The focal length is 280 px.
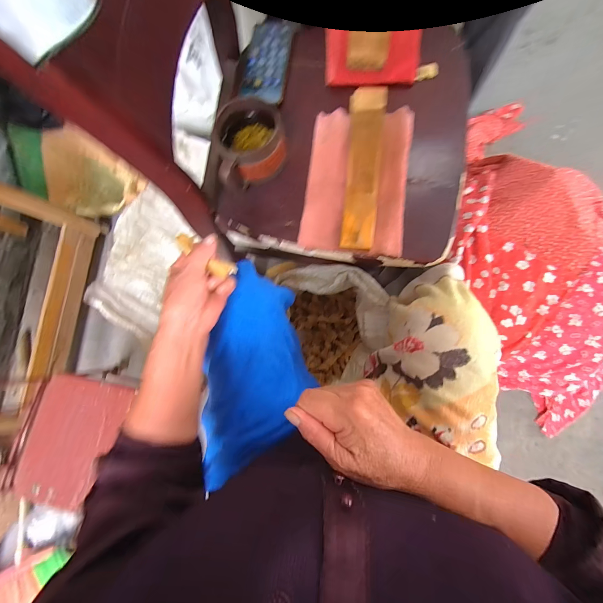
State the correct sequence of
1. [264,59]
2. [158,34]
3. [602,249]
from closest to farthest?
[158,34] < [264,59] < [602,249]

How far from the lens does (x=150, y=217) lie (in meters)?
0.906

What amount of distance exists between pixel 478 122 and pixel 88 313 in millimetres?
1352

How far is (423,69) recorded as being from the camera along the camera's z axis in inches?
18.45

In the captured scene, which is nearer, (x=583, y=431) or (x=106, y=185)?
(x=583, y=431)

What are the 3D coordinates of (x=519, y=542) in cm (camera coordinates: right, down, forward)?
(17.2, 18.9, 22.2)

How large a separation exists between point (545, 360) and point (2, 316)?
1.452 meters

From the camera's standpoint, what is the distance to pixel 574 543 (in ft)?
0.700

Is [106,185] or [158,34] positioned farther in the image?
[106,185]

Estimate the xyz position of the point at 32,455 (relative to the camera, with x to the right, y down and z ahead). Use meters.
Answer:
(-0.577, 0.330, 0.607)

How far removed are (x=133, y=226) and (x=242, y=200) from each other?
0.597 metres

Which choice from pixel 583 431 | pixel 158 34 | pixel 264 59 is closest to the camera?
pixel 158 34

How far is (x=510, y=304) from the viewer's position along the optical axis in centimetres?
58.7

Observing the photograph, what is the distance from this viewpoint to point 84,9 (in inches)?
7.90

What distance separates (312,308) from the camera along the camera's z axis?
2.532 ft

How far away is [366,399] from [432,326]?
19.1cm

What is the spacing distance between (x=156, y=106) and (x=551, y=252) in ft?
2.407

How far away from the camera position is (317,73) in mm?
491

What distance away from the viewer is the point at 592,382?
75.4 cm

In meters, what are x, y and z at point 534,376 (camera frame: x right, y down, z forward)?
(0.511, 0.166, 0.620)

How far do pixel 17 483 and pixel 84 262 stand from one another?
583 mm

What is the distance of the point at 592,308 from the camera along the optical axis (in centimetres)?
53.7

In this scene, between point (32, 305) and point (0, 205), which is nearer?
point (0, 205)
